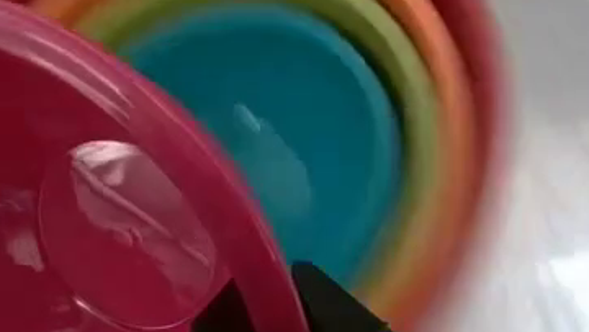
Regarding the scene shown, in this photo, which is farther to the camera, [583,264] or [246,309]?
[583,264]

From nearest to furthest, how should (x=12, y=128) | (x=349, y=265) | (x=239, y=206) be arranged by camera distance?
(x=239, y=206)
(x=12, y=128)
(x=349, y=265)

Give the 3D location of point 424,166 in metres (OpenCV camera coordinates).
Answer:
(0.050, 0.000, 0.220)

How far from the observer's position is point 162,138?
0.072 m

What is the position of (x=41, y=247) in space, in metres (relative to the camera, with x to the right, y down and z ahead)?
(-0.068, 0.022, 0.134)

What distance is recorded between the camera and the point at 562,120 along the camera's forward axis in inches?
12.31

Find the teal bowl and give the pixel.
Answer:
[314,128]

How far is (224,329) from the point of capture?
0.236 feet

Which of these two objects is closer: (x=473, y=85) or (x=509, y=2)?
(x=473, y=85)

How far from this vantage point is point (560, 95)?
1.044 ft

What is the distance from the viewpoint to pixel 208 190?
7.3 cm

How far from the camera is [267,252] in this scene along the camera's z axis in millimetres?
75

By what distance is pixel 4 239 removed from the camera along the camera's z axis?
13.2 centimetres

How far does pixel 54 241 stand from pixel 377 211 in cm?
12.9

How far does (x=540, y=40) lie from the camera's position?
33.6 cm

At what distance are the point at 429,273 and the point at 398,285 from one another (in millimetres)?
13

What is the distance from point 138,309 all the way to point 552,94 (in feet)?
0.891

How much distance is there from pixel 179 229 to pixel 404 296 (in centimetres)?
11.4
